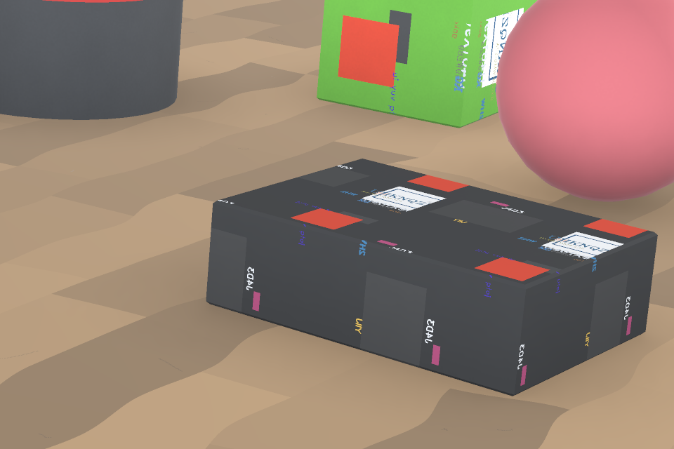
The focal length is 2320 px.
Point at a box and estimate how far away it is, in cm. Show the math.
Position in the image: (432, 272)
Edge pixels: (211, 220), (645, 329)
Span in pixels = sqrt((645 - 211)^2 + (329 - 220)^2) = 447 px
Actual span: about 11.6 cm
Depth = focal length * actual span / span in pixels = 2320 * 11.6 / 447 = 60.2 cm
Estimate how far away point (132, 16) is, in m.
0.774
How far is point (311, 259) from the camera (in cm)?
57.6
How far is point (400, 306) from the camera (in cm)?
56.4
